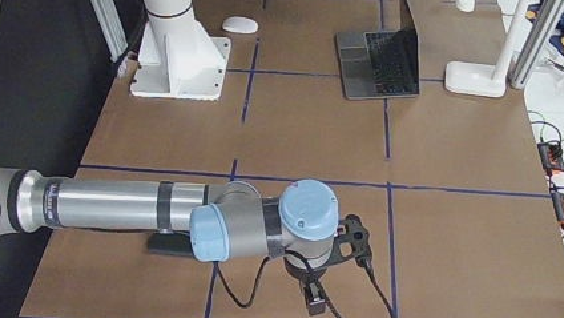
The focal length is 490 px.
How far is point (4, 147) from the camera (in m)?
1.092
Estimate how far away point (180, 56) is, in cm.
137.5
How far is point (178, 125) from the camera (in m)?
1.355
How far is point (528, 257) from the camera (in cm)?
112.2
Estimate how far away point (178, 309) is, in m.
1.053
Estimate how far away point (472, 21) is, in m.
1.631
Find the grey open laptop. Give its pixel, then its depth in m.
(386, 63), 1.499 m
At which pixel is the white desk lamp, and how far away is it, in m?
(466, 79), 1.438 m
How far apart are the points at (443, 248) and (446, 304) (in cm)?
14.1
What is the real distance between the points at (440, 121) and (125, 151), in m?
0.863
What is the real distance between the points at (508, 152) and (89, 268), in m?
1.084
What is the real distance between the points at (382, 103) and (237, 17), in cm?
56.2
